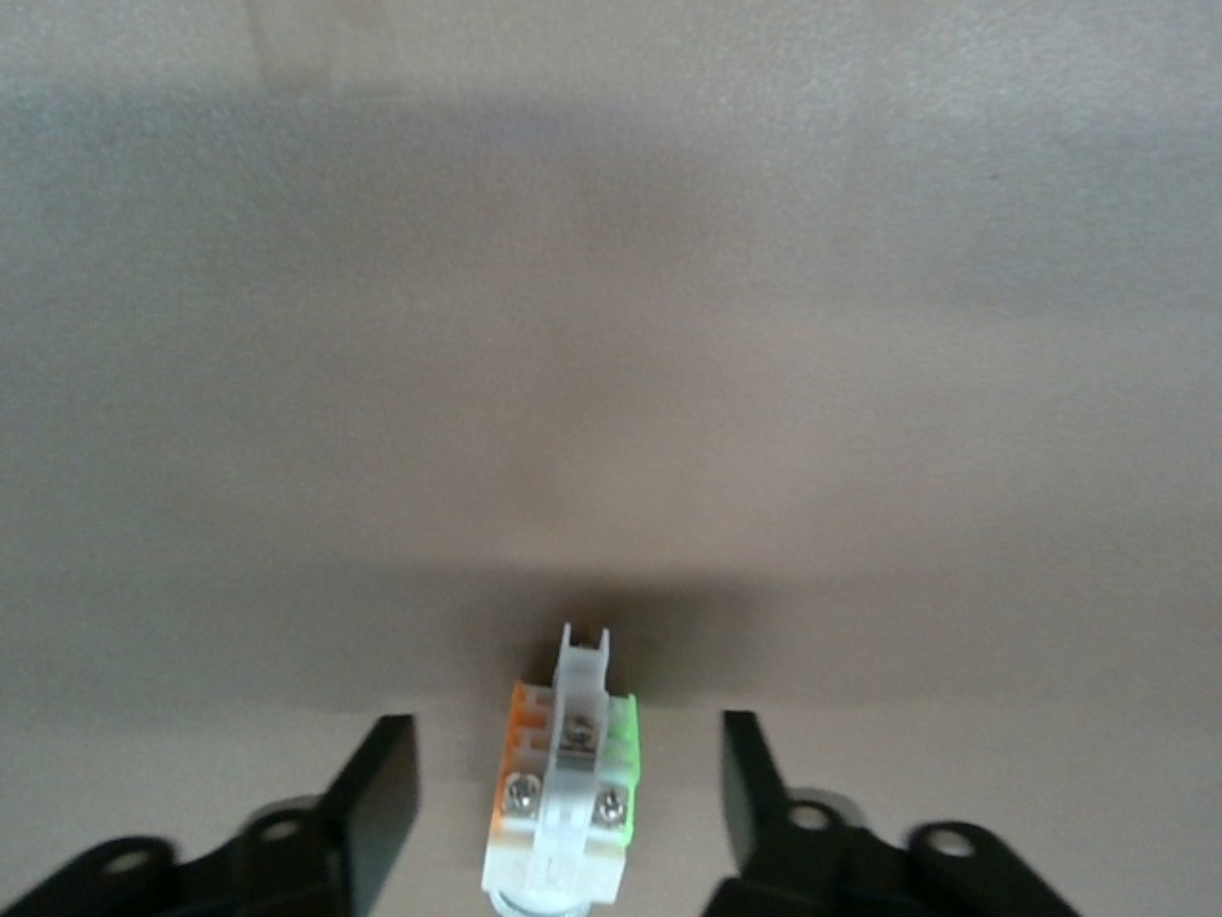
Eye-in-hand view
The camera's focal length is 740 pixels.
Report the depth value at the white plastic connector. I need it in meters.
roughly 0.15m
